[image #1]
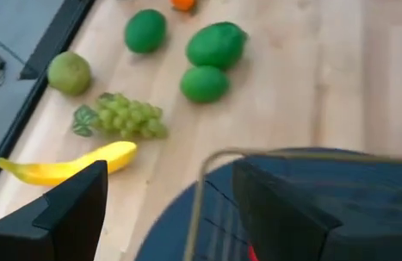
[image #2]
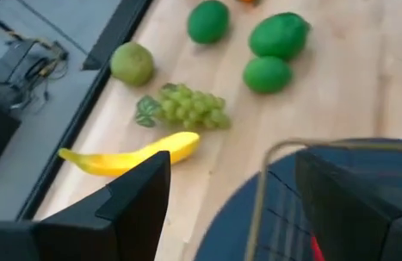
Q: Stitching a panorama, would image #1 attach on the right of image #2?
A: yes
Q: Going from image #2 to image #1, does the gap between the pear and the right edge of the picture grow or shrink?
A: grow
